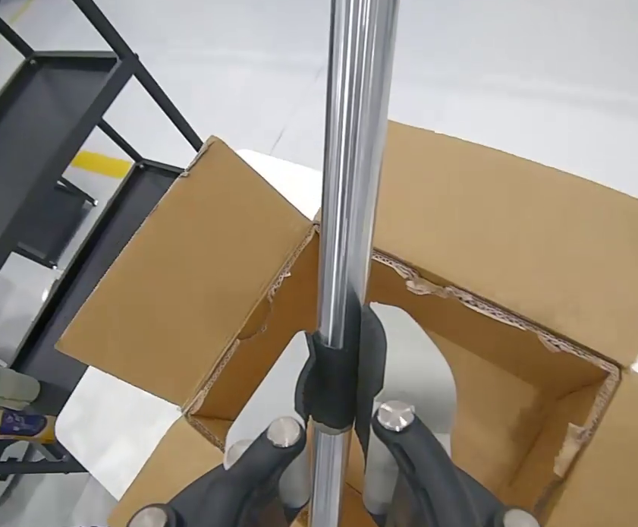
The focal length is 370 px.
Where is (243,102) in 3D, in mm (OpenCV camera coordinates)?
(-339, -702, 1740)

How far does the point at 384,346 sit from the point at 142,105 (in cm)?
212.9

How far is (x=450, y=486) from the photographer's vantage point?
6.3 centimetres

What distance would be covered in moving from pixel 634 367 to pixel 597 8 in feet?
5.639

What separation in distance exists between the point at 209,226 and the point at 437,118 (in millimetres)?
1317

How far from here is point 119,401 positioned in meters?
0.556

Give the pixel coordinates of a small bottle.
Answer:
(14,424)

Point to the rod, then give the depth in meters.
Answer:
[356, 142], 0.086 meters

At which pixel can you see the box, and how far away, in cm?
[520, 218], 29.4 cm

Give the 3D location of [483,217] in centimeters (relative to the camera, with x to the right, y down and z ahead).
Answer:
(13.8, -3.8, 30.7)

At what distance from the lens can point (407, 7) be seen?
1.757 metres

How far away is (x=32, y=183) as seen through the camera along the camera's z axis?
2.015ft

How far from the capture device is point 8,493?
1.209m

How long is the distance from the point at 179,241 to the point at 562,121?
140.6 centimetres

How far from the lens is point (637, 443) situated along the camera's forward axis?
208 millimetres

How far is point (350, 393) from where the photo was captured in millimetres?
116

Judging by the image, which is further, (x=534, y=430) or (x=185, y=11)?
(x=185, y=11)

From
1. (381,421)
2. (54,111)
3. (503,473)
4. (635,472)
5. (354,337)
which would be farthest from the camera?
(54,111)

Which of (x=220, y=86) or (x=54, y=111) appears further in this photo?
(x=220, y=86)

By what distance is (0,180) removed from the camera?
66.0 centimetres
